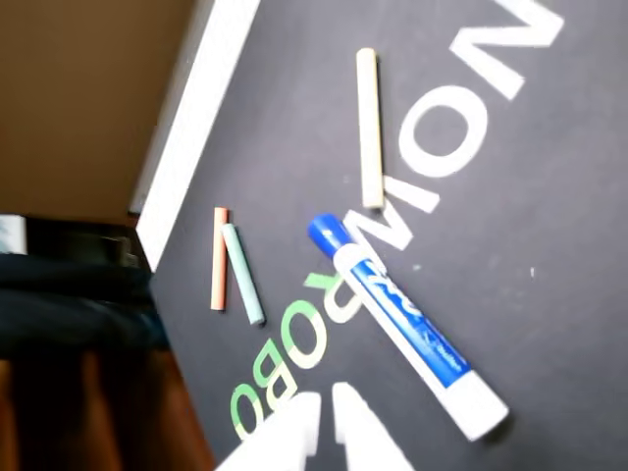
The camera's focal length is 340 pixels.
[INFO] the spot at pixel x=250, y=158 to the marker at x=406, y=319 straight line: 17 cm
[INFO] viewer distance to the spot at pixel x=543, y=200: 13 cm
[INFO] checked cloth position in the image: Checked cloth not found
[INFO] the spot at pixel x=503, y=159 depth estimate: 14 cm
